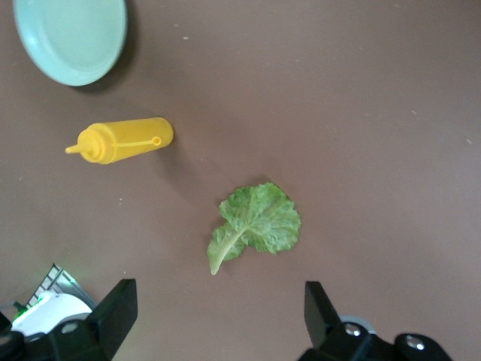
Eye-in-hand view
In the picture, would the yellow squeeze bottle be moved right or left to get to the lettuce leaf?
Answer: right
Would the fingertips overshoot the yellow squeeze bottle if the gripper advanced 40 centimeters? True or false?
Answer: true
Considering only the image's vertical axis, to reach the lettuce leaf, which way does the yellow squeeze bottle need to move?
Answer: down
